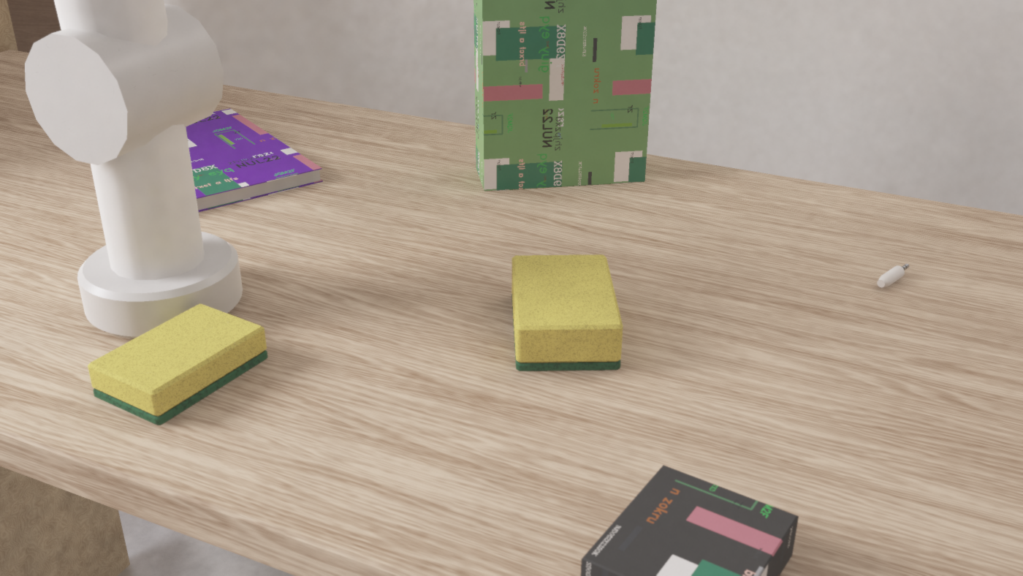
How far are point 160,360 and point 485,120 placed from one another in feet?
1.243

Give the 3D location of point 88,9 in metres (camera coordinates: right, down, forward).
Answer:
(-0.253, -0.166, 0.633)

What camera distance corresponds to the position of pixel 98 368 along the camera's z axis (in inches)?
25.15

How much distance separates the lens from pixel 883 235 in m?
0.864

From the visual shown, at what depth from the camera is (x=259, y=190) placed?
930 millimetres

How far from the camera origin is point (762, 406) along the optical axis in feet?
2.120

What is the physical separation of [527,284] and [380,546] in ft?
0.775

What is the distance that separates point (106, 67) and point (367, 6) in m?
0.733

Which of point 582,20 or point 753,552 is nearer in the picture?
point 753,552

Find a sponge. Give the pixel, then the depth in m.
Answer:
[565, 313], 0.680 m

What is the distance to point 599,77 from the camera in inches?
35.85

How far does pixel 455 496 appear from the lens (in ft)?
1.871

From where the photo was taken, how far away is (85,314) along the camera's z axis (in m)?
0.733

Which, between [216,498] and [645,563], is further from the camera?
[216,498]

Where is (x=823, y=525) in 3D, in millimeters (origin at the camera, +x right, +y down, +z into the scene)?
(162, 124, 550)

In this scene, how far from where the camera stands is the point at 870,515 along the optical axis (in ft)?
1.828

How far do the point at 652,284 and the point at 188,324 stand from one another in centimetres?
33.1

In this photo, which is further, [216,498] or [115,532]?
[115,532]
